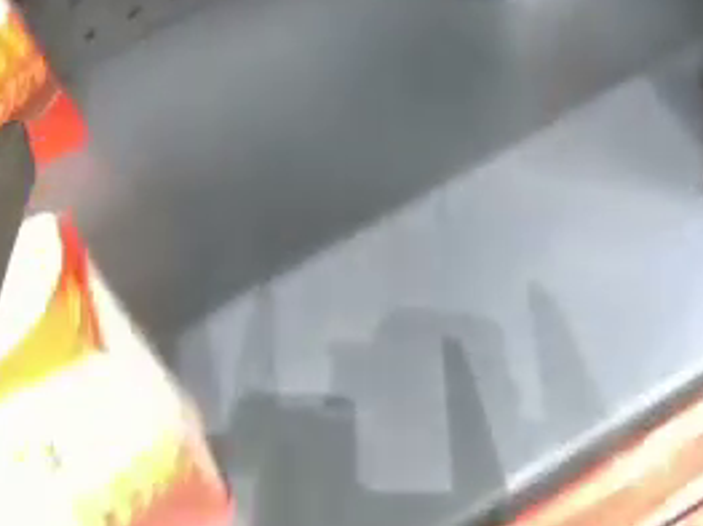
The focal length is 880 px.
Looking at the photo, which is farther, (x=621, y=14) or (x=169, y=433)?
(x=621, y=14)

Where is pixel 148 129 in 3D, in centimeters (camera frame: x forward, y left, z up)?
(42.1, 9.8, 6.5)

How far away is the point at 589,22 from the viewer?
434 mm

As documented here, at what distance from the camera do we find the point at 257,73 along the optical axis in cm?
43.1

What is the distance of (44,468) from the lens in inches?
9.42

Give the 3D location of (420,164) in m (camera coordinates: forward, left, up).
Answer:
(0.398, -0.031, 0.045)

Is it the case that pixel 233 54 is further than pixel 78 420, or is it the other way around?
pixel 233 54

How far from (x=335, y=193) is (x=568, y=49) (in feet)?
0.448

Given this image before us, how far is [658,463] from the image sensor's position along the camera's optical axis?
1.117ft

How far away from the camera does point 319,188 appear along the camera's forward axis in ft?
1.296

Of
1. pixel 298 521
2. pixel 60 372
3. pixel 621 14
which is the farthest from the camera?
pixel 621 14

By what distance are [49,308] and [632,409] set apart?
8.66 inches

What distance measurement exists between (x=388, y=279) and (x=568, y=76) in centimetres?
13.6

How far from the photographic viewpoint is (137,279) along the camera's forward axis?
1.247ft

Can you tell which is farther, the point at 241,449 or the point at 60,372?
the point at 241,449

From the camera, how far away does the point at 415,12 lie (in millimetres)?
444

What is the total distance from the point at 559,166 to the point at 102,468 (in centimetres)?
23.6

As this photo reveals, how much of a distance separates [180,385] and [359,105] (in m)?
0.157

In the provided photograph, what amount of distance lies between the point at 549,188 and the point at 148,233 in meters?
0.177

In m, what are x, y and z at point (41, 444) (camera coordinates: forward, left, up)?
(0.230, 0.080, -0.047)

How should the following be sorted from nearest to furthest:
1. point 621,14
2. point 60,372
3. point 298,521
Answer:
point 60,372 → point 298,521 → point 621,14

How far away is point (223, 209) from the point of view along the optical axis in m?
0.394

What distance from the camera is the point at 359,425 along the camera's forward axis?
34.1cm
